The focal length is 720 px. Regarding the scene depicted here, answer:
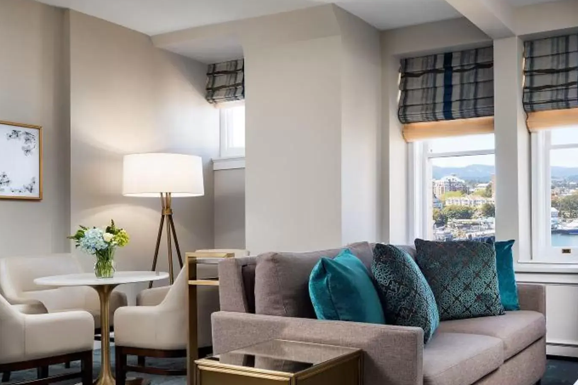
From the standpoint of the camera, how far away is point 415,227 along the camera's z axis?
6040 mm

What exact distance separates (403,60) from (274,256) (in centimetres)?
373

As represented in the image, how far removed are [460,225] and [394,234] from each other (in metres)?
0.54

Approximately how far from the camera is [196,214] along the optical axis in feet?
20.9

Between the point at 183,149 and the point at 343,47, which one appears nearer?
the point at 343,47

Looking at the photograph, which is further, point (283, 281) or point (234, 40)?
point (234, 40)

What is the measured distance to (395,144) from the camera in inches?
238

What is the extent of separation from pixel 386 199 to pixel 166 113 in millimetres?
2020

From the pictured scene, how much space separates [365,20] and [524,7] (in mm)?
1162

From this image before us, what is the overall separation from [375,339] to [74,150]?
3.55 metres

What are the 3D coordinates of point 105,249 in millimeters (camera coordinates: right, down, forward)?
(-1066, 332, 4077)

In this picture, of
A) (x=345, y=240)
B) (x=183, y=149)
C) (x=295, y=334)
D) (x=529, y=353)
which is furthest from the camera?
(x=183, y=149)

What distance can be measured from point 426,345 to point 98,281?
1858 mm

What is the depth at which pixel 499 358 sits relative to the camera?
308 cm

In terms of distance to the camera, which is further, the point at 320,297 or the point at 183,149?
the point at 183,149

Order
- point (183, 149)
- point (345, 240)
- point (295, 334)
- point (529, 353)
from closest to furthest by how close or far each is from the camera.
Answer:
point (295, 334), point (529, 353), point (345, 240), point (183, 149)

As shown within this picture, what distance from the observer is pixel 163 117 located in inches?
242

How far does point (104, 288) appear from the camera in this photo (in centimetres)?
392

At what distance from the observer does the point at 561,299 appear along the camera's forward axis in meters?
5.06

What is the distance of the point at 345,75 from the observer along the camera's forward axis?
5392 mm

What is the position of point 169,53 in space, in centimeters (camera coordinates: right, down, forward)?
(-106, -122, 629)

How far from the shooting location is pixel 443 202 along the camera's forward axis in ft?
19.8

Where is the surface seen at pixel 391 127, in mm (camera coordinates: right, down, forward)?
(841, -532, 6021)
